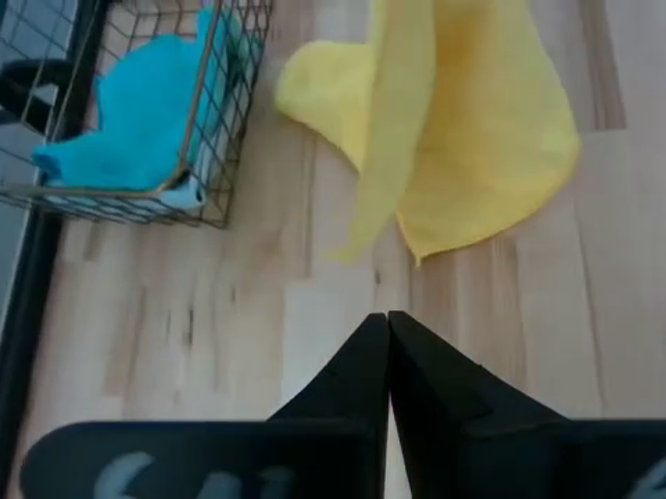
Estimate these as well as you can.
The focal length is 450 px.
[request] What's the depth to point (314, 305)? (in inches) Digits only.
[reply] 13.7
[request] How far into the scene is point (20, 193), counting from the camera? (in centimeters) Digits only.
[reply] 32.7
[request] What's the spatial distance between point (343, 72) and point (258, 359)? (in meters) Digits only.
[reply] 0.244
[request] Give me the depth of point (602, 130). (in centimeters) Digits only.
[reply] 33.4
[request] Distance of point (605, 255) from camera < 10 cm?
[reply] No.
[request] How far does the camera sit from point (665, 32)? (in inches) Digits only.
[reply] 13.6
